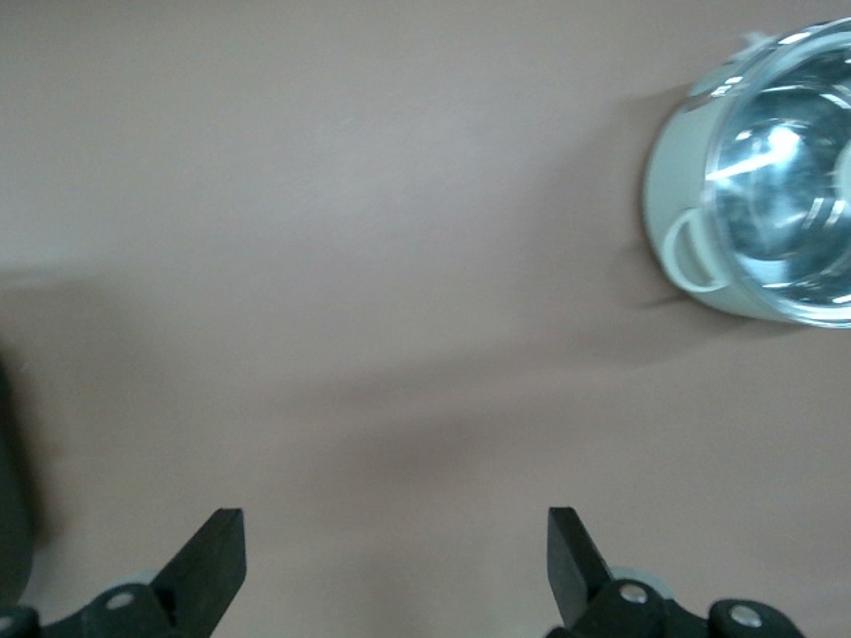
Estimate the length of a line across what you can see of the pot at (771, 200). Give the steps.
Real size ≈ 22.4 cm
Opposite edges: (745, 48), (745, 315)
Apparent size = 315 - 48 = 267 px
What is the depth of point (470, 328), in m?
0.554
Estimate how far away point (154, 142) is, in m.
0.523
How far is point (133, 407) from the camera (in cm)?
56.6
